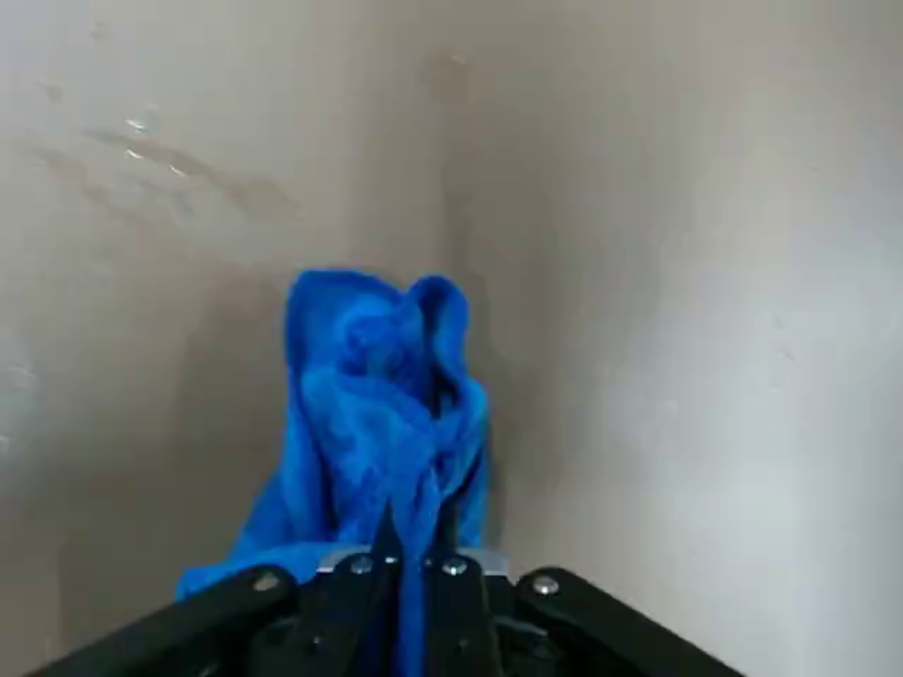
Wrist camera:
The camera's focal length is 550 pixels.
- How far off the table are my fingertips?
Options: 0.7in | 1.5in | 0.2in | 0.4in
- 1.5in
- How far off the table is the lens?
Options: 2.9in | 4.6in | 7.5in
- 7.5in
